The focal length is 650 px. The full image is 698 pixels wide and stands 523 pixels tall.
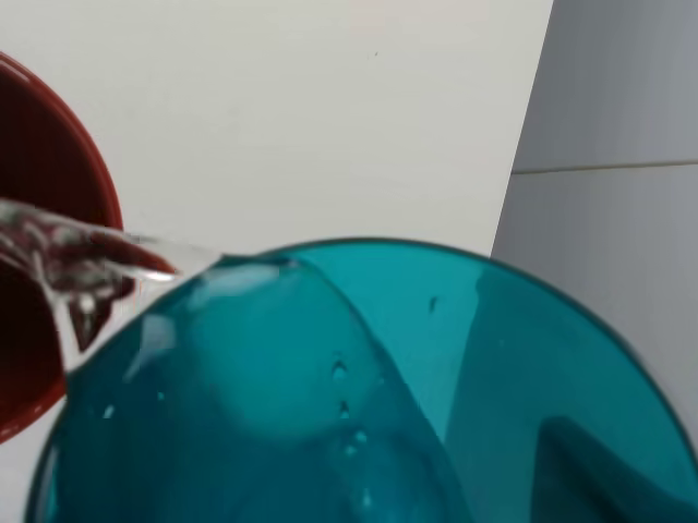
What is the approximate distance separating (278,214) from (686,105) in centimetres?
42.0

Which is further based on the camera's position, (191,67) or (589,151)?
(589,151)

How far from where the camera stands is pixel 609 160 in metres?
0.580

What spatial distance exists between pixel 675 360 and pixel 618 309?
5.8cm

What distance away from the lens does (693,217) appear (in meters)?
0.522

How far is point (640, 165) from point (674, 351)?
164 mm

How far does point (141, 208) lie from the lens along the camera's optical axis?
9.94 inches

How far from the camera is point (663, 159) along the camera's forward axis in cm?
55.3

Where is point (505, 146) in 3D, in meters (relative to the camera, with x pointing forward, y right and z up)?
(0.487, 0.117, 0.089)

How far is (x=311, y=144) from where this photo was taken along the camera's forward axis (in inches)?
12.72

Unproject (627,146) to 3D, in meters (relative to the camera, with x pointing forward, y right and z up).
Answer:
(0.574, 0.243, 0.104)

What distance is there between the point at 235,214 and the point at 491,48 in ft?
0.864

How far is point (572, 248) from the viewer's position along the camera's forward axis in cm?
57.2

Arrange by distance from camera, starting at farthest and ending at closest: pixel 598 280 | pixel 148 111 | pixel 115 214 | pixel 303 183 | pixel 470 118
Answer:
1. pixel 598 280
2. pixel 470 118
3. pixel 303 183
4. pixel 148 111
5. pixel 115 214

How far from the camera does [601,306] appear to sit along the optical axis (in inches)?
21.27

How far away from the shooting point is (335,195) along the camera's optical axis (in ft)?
1.108

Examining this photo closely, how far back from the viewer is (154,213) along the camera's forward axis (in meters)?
0.257

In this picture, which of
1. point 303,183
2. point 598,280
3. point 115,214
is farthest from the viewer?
point 598,280

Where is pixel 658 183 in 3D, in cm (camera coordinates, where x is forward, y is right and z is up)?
(54.8, 25.7, 6.8)

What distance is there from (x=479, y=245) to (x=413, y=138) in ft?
0.347

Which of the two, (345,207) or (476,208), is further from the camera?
(476,208)

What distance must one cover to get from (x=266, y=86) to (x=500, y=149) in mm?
234
